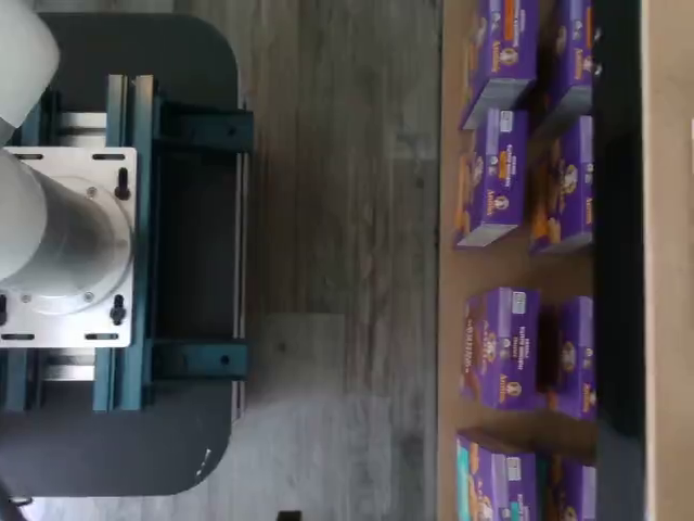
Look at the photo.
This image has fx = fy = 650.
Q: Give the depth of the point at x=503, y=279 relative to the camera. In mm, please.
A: approx. 946 mm
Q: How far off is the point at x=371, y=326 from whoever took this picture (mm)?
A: approx. 1005 mm
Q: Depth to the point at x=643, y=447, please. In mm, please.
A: approx. 295 mm
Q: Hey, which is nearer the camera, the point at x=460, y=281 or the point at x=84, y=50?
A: the point at x=84, y=50
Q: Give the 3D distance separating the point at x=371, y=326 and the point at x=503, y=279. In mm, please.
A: approx. 212 mm
